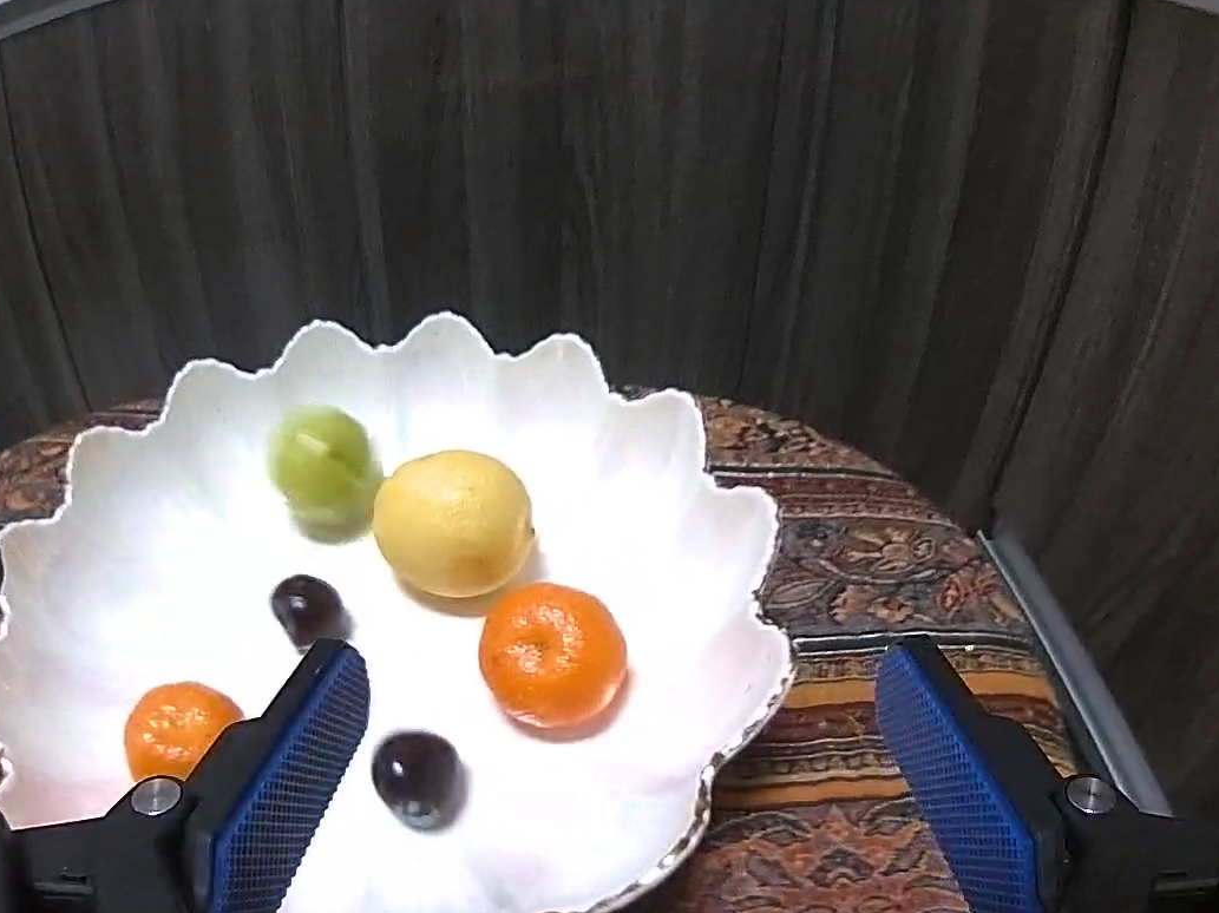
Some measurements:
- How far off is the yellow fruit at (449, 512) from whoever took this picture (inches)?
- 9.8 in.
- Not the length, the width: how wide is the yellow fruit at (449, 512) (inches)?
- 2.3 in.
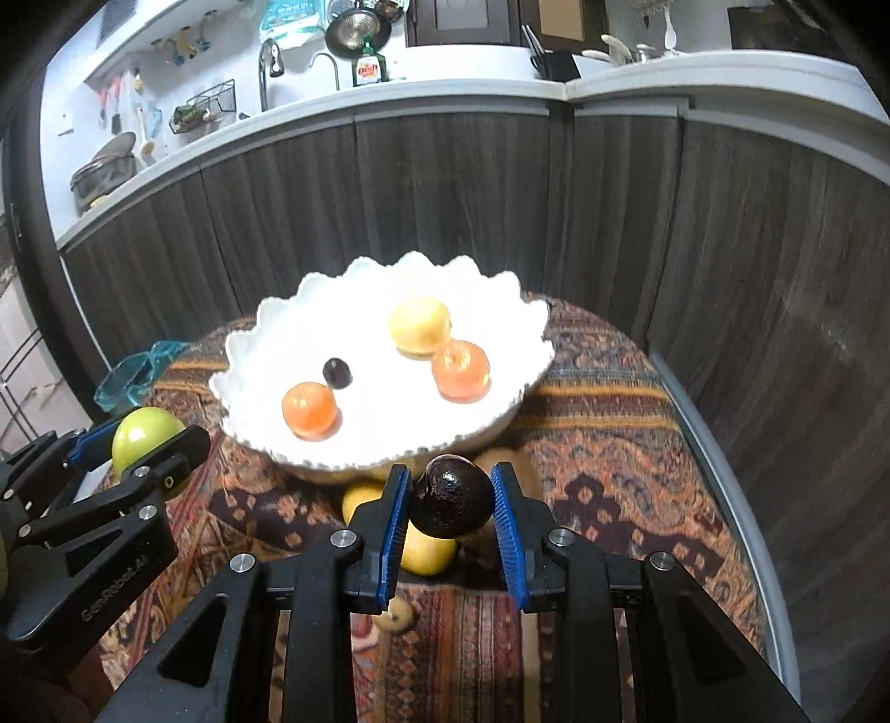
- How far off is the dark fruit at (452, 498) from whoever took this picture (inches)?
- 4.0 in.
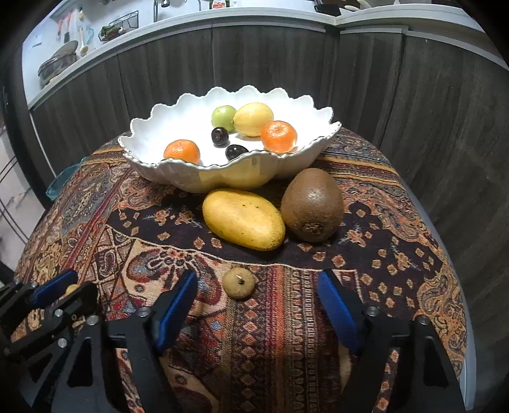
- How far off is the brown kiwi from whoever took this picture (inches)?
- 5.4 in.
